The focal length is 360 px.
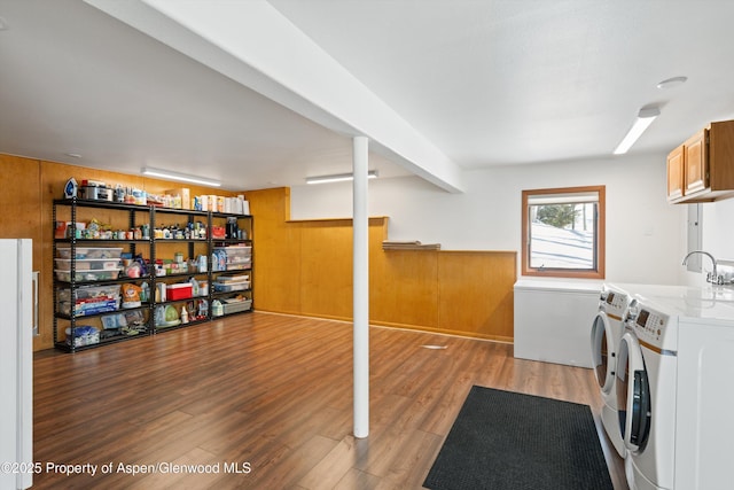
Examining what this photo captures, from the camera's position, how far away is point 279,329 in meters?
5.62

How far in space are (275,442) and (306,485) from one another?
1.76 ft

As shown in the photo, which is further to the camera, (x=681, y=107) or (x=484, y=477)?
(x=681, y=107)

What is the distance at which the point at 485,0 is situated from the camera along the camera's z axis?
160 centimetres

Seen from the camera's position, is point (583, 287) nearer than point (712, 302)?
No

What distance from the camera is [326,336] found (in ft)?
17.2

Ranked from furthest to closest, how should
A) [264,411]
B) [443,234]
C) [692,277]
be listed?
[443,234] → [692,277] → [264,411]

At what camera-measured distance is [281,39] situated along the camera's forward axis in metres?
1.70

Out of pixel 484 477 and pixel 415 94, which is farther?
pixel 415 94

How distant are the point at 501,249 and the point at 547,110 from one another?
101 inches

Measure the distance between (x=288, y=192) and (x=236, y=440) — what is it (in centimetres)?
482

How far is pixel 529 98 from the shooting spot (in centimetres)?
267

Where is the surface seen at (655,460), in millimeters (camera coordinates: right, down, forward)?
(1320, 987, 1646)

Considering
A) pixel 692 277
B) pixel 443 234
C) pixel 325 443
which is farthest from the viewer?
pixel 443 234

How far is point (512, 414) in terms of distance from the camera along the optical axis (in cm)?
292

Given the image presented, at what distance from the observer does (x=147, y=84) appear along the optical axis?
2.39 meters

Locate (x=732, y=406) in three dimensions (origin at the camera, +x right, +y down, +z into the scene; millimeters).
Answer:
(1609, 712, 1585)

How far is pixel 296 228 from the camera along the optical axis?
21.7 feet

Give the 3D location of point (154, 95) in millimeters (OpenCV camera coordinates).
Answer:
(-1525, -1069, 2580)

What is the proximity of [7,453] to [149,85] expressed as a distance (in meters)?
2.14

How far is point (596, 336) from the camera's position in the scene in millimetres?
2793

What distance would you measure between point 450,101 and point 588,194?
10.0 ft

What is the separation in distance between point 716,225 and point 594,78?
7.14 ft
